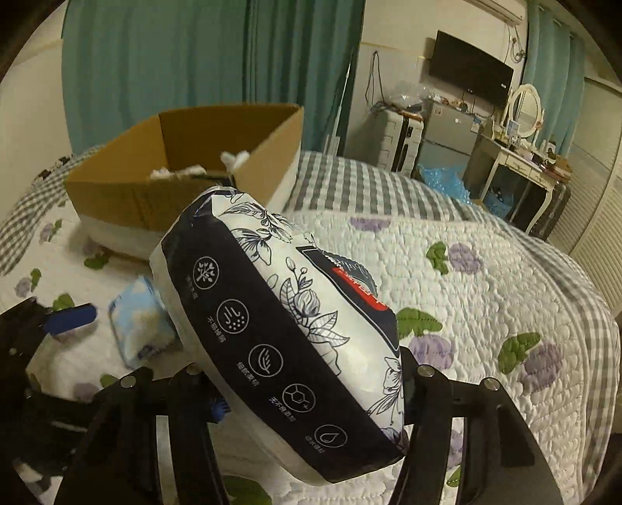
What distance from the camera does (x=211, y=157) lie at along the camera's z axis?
0.982 ft

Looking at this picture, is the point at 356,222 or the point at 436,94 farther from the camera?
the point at 436,94

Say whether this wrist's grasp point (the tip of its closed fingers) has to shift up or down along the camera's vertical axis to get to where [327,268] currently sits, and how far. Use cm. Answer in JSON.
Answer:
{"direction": "up", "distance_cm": 3.4}

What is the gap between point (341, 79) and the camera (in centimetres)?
152.3

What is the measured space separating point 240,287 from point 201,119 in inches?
11.79

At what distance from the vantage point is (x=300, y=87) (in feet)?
5.291

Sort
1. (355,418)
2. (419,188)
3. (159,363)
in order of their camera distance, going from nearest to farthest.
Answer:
(355,418) → (159,363) → (419,188)

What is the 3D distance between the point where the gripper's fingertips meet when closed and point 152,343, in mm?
128

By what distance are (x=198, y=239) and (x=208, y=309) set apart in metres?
0.024

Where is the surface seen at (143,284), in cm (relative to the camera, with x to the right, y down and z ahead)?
(-15.2, 2.3, 17.9)

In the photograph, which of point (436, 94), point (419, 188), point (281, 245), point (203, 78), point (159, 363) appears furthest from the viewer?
point (436, 94)

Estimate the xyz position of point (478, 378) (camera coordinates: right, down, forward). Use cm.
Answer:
(13.9, 9.7, 14.3)

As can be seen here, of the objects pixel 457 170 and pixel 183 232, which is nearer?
pixel 183 232

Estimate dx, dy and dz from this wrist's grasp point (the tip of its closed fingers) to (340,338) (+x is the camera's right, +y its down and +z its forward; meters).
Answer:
(0.008, -0.014, -0.062)

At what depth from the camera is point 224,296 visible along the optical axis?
0.232 ft

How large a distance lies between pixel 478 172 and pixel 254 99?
199.4 cm

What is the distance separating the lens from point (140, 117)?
2.522 ft

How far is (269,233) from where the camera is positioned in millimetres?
81

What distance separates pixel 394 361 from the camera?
0.070 meters

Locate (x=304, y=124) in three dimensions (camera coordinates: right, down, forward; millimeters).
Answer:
(-47, -1178, 1844)

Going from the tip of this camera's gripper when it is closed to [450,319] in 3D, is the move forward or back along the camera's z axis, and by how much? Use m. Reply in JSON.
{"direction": "forward", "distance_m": 0.053}

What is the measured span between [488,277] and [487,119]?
207.3 centimetres

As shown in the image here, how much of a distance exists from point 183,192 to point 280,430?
13.6cm

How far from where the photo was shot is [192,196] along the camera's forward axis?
131mm

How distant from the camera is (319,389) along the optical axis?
0.062 m

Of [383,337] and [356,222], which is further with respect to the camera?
[356,222]

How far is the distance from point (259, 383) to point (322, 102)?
2.122 metres
